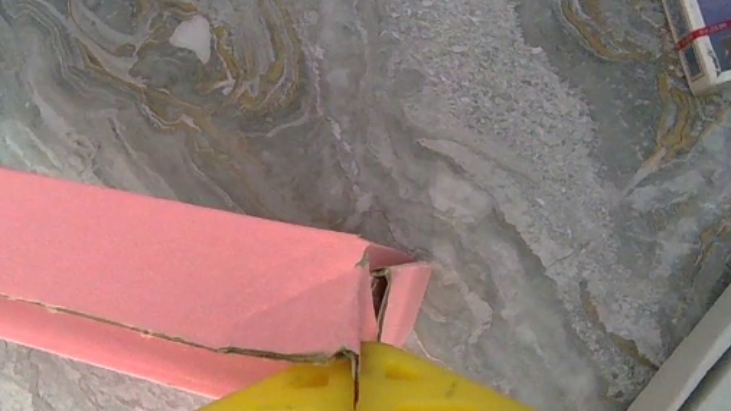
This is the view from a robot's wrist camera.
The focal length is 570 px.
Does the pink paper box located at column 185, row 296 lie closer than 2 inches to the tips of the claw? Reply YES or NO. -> YES
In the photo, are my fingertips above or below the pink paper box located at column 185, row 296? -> below
